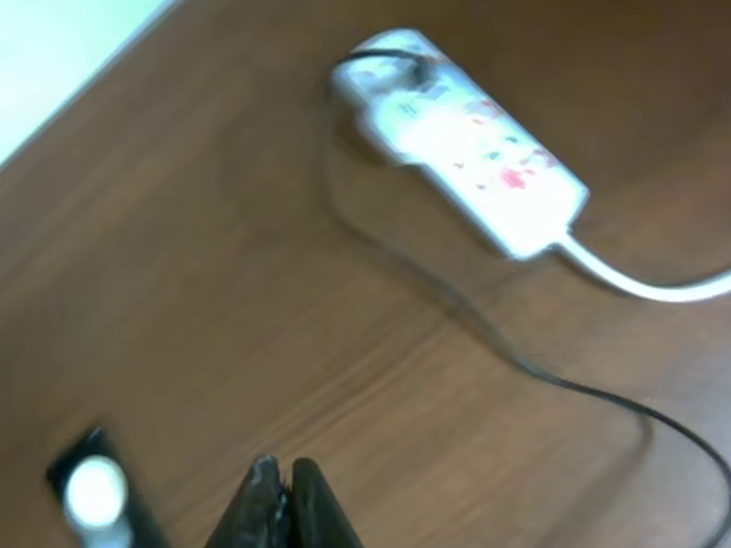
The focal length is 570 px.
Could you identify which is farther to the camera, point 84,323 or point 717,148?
point 84,323

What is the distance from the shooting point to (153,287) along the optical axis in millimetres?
479

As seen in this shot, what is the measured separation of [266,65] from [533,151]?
0.248 metres

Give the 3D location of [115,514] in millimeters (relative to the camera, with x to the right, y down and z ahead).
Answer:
(-204, 198, 436)

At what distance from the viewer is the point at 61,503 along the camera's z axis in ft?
1.476

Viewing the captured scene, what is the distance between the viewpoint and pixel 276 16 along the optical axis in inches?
20.24

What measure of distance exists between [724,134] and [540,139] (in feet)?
0.386

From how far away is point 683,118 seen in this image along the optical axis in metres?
0.429

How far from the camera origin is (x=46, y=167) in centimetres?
52.9

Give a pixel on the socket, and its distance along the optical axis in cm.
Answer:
(460, 141), 42.5 cm

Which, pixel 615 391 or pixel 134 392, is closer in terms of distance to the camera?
pixel 615 391

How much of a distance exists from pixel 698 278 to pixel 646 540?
0.173 meters

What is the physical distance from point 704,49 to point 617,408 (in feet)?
0.869

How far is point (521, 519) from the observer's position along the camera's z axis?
391 mm

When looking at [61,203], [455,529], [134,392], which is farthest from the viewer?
[61,203]

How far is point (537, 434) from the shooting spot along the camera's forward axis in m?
0.401

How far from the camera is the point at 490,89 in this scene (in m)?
0.460

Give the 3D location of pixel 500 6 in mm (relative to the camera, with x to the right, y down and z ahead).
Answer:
(108, -217, 474)
